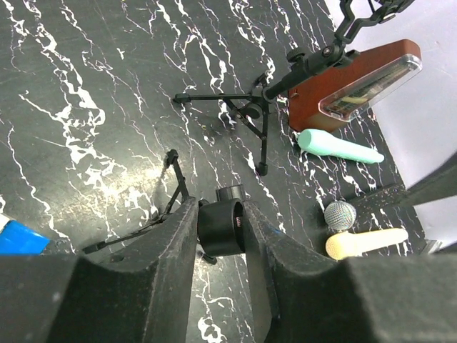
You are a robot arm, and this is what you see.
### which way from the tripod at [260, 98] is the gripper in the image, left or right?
left

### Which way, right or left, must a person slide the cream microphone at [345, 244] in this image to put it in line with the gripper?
left

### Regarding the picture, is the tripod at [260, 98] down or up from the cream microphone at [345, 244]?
up

